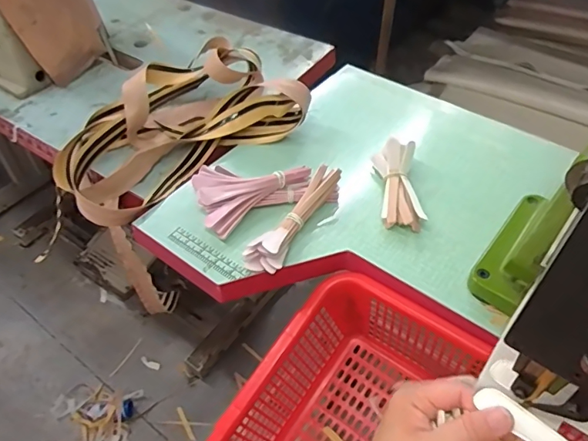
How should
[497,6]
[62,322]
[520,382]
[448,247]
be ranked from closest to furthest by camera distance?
[520,382], [448,247], [62,322], [497,6]

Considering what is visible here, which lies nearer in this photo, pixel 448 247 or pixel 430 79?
pixel 448 247

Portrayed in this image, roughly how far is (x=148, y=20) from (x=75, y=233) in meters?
0.758

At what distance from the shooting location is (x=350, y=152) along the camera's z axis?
0.740 meters

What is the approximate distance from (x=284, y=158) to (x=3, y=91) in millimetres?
527

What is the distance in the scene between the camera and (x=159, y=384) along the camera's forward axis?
3.932 feet

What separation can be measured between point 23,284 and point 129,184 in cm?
88.7

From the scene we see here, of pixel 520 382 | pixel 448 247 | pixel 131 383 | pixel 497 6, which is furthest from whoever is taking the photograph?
pixel 497 6

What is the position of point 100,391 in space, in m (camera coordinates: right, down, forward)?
(-0.470, 0.415, 1.169)

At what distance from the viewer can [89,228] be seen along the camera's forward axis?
4.953ft

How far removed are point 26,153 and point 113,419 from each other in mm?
955

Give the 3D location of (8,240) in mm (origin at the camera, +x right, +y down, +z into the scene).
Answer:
(-871, 60, 1465)

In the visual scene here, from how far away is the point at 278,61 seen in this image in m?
0.895

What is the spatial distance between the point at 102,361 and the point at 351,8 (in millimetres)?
1379

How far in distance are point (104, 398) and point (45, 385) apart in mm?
168

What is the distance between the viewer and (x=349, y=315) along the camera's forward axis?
2.096 ft

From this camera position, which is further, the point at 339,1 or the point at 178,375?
the point at 339,1

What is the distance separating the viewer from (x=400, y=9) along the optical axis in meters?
1.838

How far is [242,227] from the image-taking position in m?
0.613

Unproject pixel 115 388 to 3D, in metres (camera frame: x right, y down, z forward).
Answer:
(-0.437, 0.410, 1.176)

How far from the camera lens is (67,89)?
0.843 metres

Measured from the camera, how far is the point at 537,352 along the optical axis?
0.265 meters

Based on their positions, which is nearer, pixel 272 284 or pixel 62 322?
pixel 272 284
